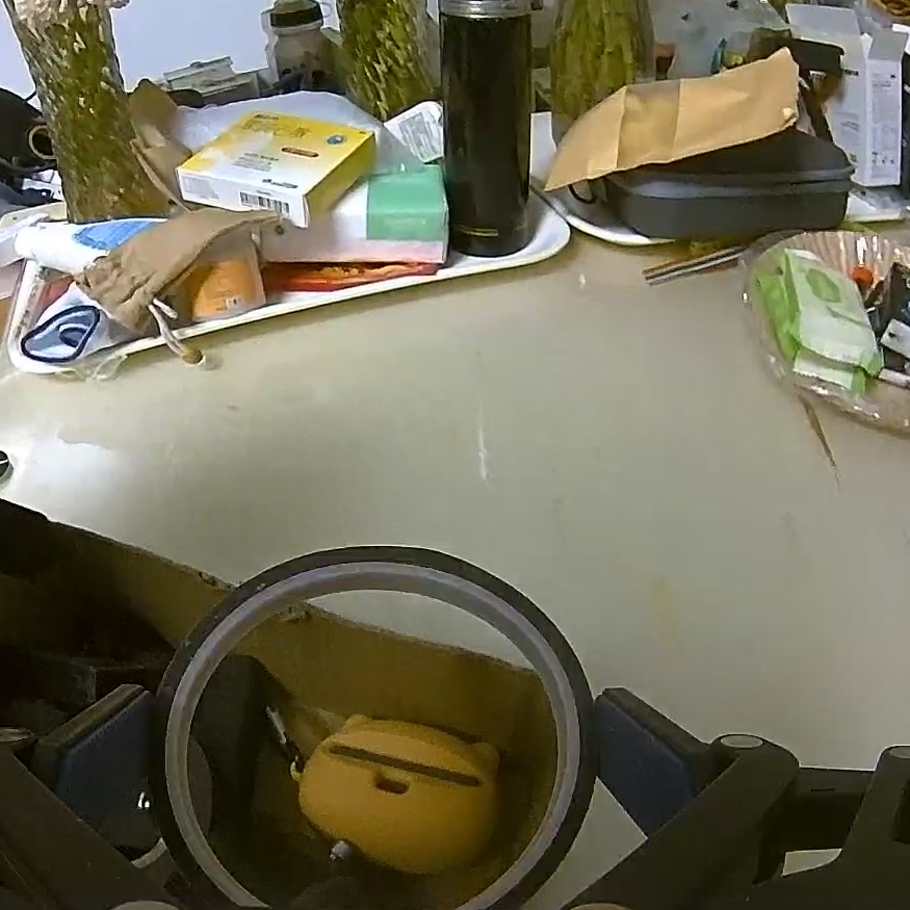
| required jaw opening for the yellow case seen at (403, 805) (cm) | 7.0 |
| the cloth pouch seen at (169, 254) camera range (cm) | 47.7 |
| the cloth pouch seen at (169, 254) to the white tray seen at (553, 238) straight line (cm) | 28.7 |
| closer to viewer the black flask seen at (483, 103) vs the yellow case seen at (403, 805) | yellow case |
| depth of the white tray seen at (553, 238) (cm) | 56.2 |
